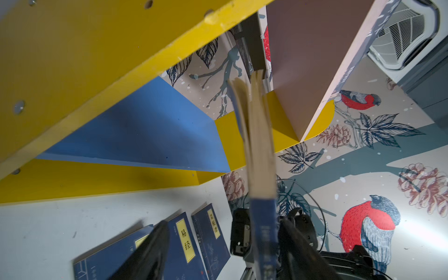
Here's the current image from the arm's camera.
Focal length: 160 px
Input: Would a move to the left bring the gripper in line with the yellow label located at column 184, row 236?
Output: yes
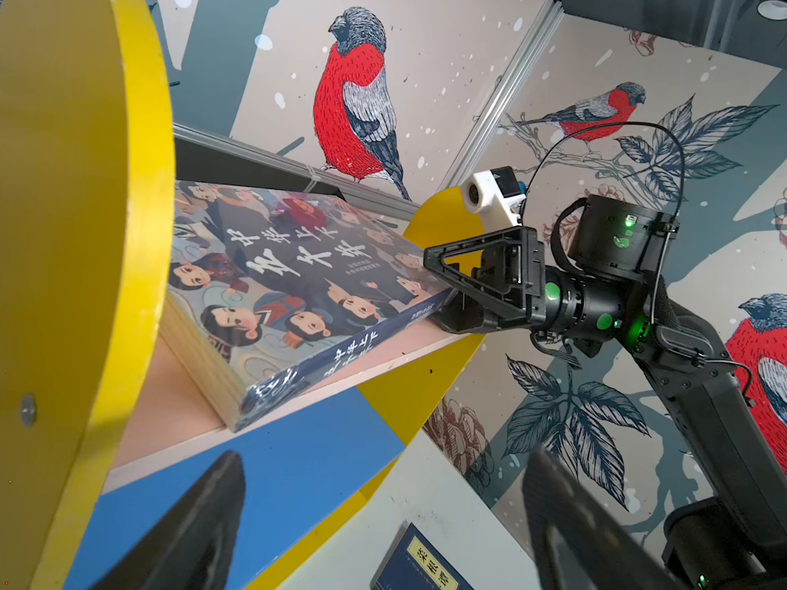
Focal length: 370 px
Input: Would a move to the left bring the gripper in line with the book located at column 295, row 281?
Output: yes
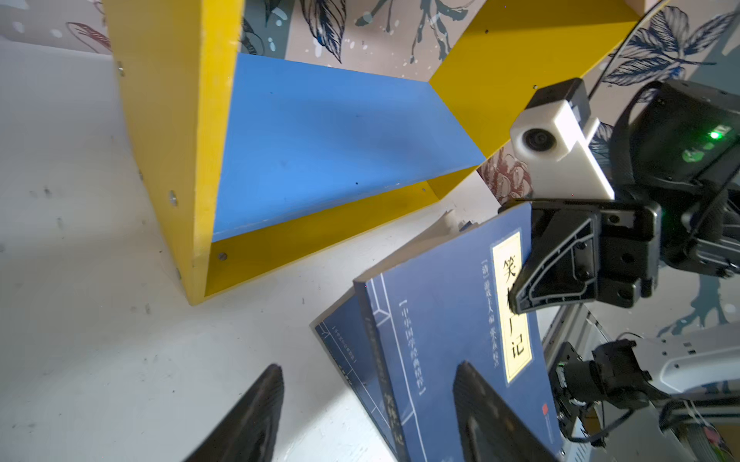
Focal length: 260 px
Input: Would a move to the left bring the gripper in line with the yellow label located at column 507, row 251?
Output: no
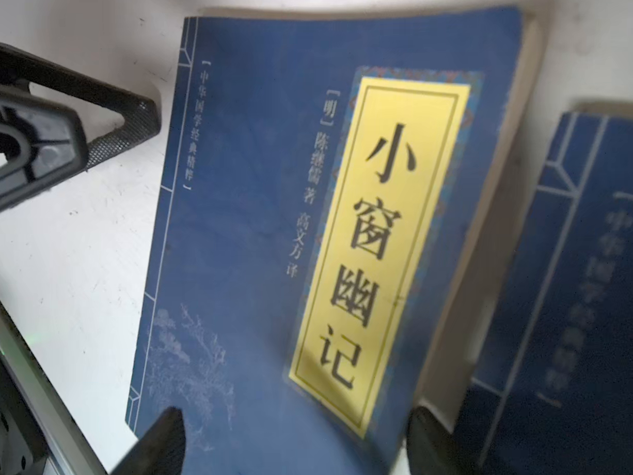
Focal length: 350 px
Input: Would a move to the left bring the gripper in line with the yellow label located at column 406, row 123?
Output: no
